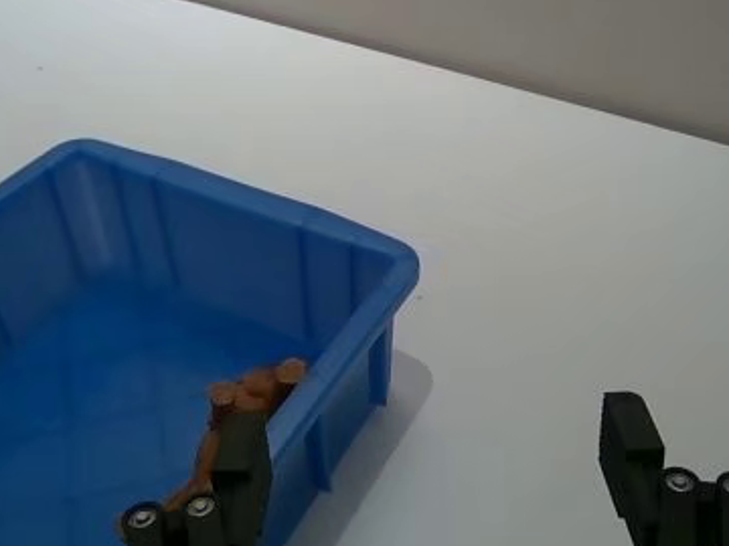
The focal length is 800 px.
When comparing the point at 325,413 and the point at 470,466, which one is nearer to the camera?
the point at 325,413

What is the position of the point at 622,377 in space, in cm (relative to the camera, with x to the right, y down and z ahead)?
(11.6, 4.7, 35.6)

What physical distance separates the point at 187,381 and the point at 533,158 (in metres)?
0.25

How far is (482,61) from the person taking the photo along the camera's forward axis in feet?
1.82

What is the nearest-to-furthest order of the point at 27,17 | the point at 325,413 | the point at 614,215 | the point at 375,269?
the point at 325,413, the point at 375,269, the point at 614,215, the point at 27,17

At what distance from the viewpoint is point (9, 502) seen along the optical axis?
31.0 centimetres

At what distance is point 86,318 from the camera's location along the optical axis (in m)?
0.38

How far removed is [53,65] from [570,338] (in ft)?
1.32

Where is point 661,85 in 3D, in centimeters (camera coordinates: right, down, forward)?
(19.3, -12.2, 50.1)

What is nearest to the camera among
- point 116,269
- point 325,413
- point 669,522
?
point 669,522

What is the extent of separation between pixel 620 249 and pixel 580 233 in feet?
0.08

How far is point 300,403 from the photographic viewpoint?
259 mm

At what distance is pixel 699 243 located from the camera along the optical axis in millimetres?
423

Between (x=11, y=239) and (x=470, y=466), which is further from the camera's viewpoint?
(x=11, y=239)

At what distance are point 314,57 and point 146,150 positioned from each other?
15.2 cm

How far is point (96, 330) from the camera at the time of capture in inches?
14.69

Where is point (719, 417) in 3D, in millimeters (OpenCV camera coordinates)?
(153, 62, 338)

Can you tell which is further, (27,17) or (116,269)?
(27,17)

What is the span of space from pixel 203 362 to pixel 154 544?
0.22 metres

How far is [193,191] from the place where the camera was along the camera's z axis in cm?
34.4

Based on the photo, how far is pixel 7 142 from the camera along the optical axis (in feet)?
1.61

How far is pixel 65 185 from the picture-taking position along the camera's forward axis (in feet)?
1.19

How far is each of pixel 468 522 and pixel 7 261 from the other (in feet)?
0.72
